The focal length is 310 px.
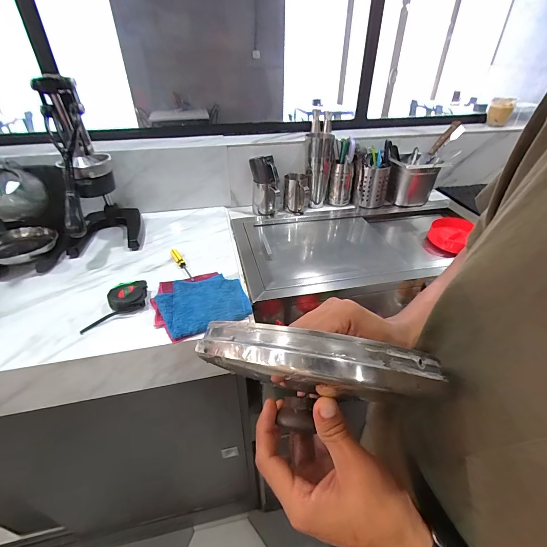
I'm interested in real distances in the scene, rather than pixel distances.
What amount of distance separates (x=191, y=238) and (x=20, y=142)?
56.8 centimetres

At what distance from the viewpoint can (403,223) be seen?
40.47 inches

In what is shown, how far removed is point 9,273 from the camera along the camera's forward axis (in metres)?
0.69

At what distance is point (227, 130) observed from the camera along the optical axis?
1.00 m

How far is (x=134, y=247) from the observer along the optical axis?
2.606ft

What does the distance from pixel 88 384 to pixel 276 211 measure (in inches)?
26.43

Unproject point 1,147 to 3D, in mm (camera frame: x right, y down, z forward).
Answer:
(-764, -354, 862)

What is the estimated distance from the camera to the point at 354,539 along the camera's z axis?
0.683 ft

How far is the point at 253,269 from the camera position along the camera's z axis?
90.8 cm

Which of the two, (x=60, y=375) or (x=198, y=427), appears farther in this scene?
(x=198, y=427)

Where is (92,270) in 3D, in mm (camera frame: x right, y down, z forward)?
(-428, -7, 726)

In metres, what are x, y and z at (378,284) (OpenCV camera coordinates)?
(0.243, 0.024, 0.709)

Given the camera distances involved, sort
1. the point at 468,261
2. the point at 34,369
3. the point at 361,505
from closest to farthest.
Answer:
the point at 361,505 → the point at 468,261 → the point at 34,369

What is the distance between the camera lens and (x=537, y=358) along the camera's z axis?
18.0 centimetres

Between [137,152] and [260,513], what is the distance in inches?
50.83

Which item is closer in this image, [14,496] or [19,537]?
[14,496]

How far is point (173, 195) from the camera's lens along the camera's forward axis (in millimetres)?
964

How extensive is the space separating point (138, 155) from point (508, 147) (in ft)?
4.06

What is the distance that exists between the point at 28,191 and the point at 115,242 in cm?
21.0

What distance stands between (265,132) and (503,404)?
3.281ft

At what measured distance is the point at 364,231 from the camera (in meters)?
1.07

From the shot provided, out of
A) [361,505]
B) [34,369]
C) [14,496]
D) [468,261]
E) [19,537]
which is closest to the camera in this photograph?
[361,505]

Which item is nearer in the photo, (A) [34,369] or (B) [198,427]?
(A) [34,369]
